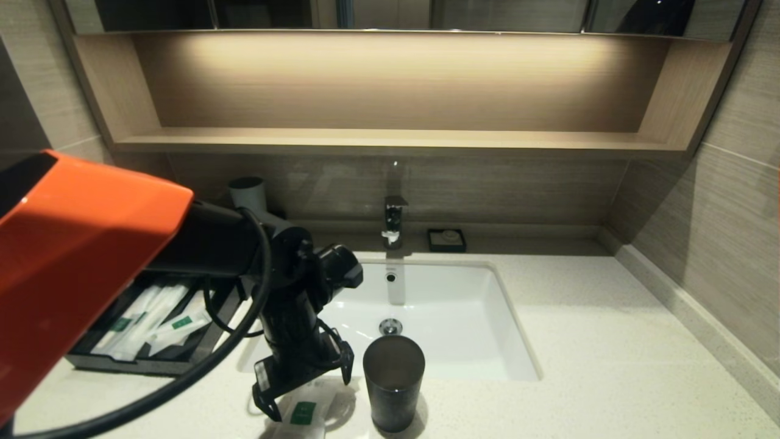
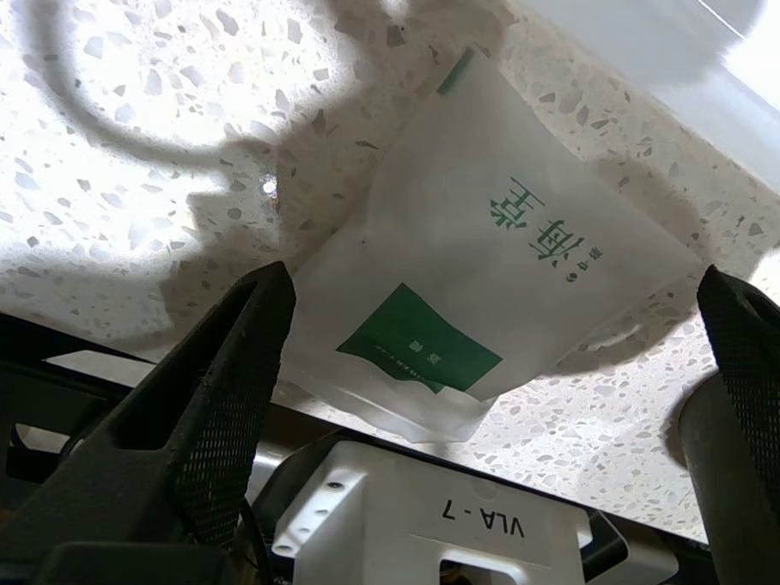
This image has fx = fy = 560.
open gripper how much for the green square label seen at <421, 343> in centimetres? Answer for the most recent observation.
approximately 3.1 cm
